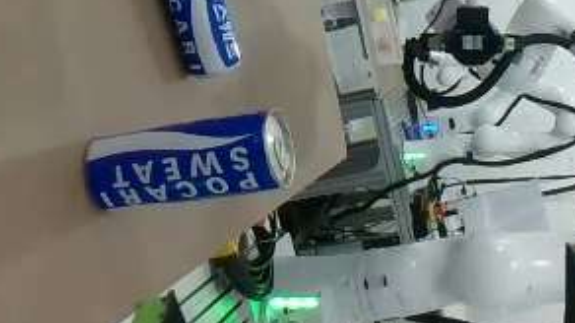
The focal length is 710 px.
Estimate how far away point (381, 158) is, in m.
2.824
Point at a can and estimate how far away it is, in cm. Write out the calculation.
Location: (223, 156)
Opposite edges: (184, 124), (194, 200)
Apparent span = sqrt((194 - 184)^2 + (200 - 124)^2) = 77 px
True span ≈ 4.9 cm
Depth = focal length * true span / apparent span = 710 * 4.9 / 77 = 45.2 cm
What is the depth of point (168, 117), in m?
0.594
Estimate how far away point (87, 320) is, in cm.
41.3
